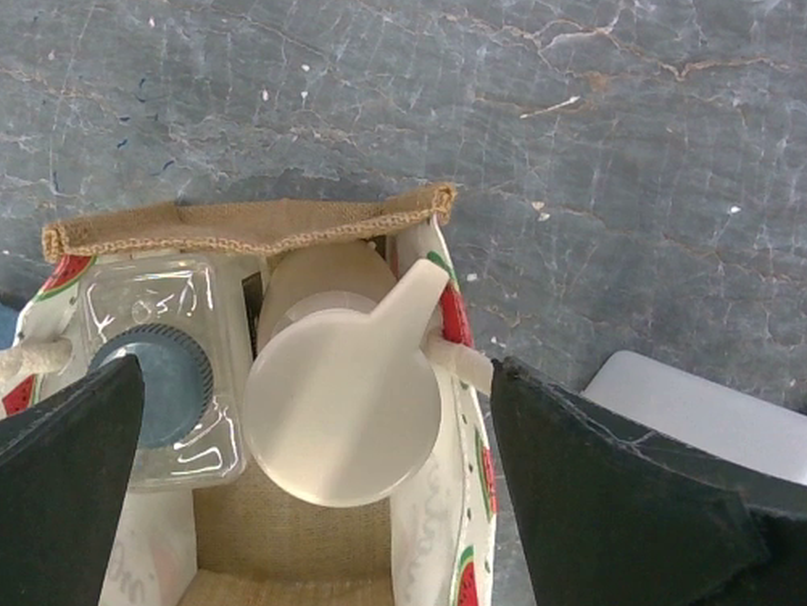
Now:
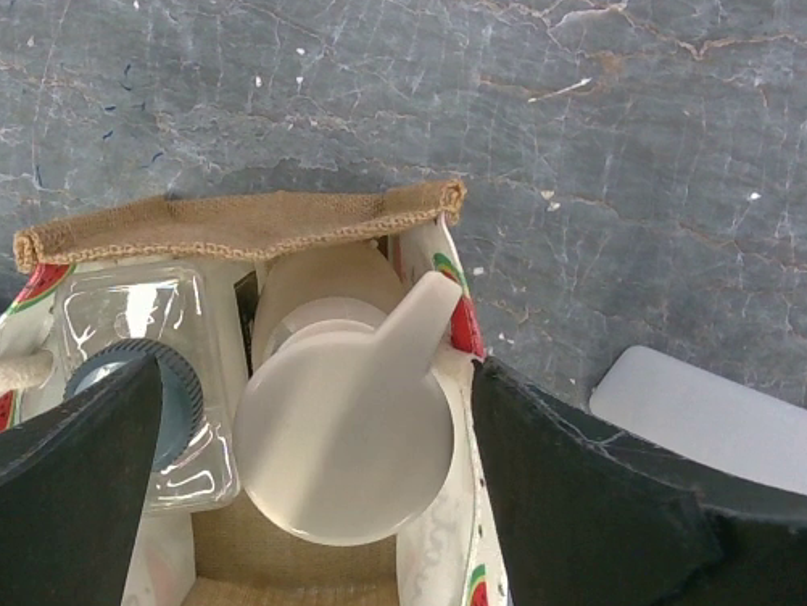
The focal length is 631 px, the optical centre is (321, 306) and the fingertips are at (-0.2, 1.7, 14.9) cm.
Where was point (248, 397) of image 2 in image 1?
[253, 375]
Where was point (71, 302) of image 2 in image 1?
[94, 289]
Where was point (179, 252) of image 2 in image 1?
[193, 245]
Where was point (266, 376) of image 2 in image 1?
[270, 356]
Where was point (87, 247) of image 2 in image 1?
[109, 240]
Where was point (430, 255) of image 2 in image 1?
[424, 254]
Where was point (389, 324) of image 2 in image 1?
[382, 307]
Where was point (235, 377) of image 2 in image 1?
[242, 363]
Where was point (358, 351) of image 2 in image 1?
[354, 331]
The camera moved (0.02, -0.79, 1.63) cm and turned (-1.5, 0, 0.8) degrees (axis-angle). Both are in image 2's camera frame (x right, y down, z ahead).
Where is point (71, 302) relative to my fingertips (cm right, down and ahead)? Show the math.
Same point in image 1: (94, 289)
Lens distortion: small
With the camera's turn undone = (94, 289) rotated by (1.5, 0, -0.8) degrees = (93, 276)
Parallax in y = 276 - 302 = -26 px
Pixels from centre = 276 - 306 = -30 px
Depth = (focal length × move down - pixels from centre × move ahead) / parallax = (631 × (-0.79) - (-30) × 1.63) / (-26) = (-498.49 - (-48.9)) / (-26) = -449.59 / (-26) = 17.3 cm
Right of the camera = (x - centre x) × depth / focal length = (71 - 321) × 17.3 / 631 = -6.9 cm
Down from the camera = (y - centre y) × depth / focal length = (302 - 306) × 17.3 / 631 = -0.1 cm
Offset = (right, down, depth) - fingertips = (-6.9, -0.1, 17.3) - (-0.2, 1.7, 14.9) = (-6.7, -1.8, 2.4) cm
Between the fingers? no
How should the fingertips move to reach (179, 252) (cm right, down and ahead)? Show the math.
Same point in image 1: (193, 245)
Lens distortion: small
With the camera's turn undone = (193, 245) rotated by (1.5, 0, -0.8) degrees = (192, 230)
Parallax in y = 230 - 252 = -22 px
Pixels from centre = 230 - 306 = -76 px
Depth = (focal length × move down - pixels from centre × move ahead) / parallax = (631 × (-0.79) - (-76) × 1.63) / (-22) = (-498.49 - (-123.88)) / (-22) = -374.61 / (-22) = 17.0 cm
Right of the camera = (x - centre x) × depth / focal length = (179 - 321) × 17.0 / 631 = -3.8 cm
Down from the camera = (y - centre y) × depth / focal length = (252 - 306) × 17.0 / 631 = -1.5 cm
Offset = (right, down, depth) - fingertips = (-3.8, -1.5, 17.0) - (-0.2, 1.7, 14.9) = (-3.6, -3.2, 2.1) cm
Between the fingers? no
